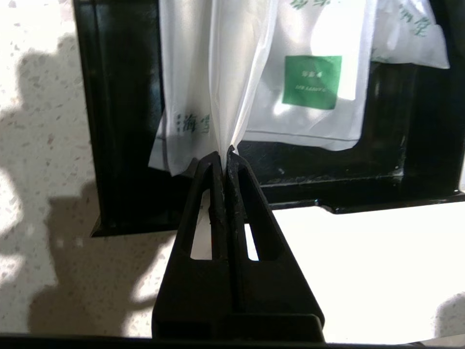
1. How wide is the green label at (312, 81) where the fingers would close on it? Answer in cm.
Just about 2.9 centimeters.
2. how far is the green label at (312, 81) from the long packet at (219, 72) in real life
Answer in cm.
Just about 5.9 centimeters.
